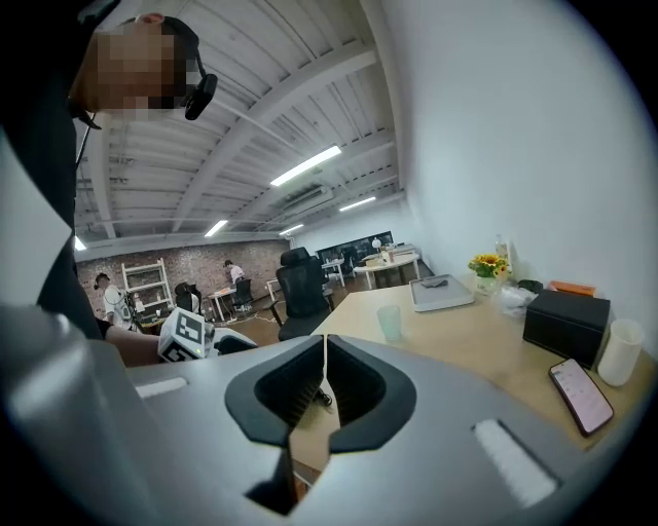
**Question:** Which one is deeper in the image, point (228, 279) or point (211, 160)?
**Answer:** Point (228, 279) is further away.

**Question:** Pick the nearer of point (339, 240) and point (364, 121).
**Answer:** point (364, 121)

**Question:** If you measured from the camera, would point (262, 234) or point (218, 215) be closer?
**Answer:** The closer one is point (218, 215).

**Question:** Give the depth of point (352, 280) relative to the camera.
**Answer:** Close to 4.86 meters.

